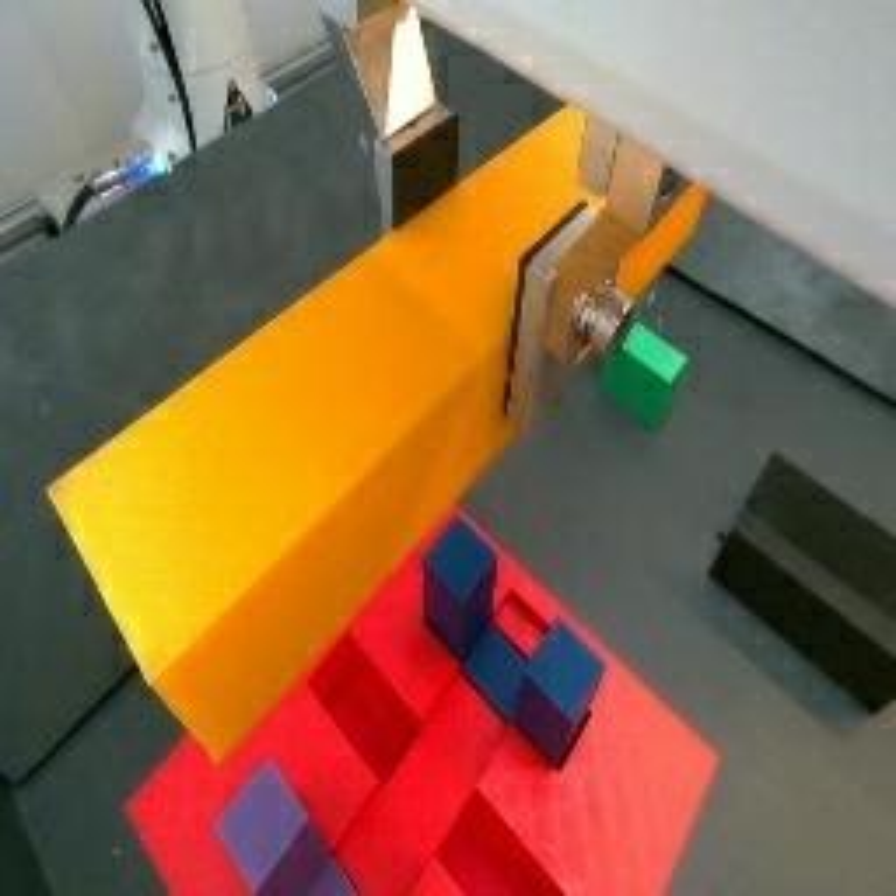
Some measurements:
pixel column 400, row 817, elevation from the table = 43 millimetres.
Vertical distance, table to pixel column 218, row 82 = 134 millimetres.
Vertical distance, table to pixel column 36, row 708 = 25 millimetres.
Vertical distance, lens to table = 369 millimetres.
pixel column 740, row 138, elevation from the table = 340 millimetres.
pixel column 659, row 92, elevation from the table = 340 millimetres.
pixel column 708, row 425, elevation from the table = 0 millimetres.
